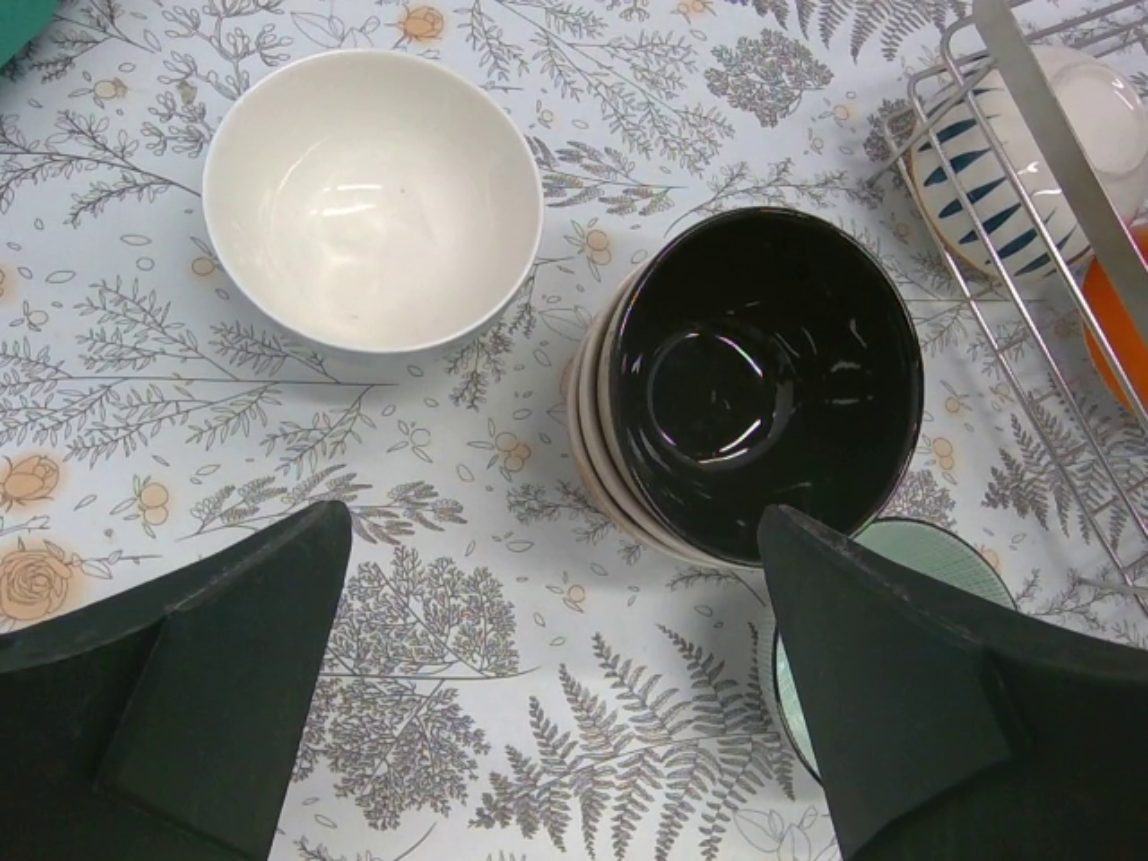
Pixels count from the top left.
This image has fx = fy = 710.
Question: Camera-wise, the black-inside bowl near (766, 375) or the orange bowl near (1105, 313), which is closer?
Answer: the black-inside bowl

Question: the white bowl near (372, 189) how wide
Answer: 117 mm

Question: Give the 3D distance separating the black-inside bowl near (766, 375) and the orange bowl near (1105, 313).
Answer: 173 mm

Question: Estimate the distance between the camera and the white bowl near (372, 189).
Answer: 290 mm

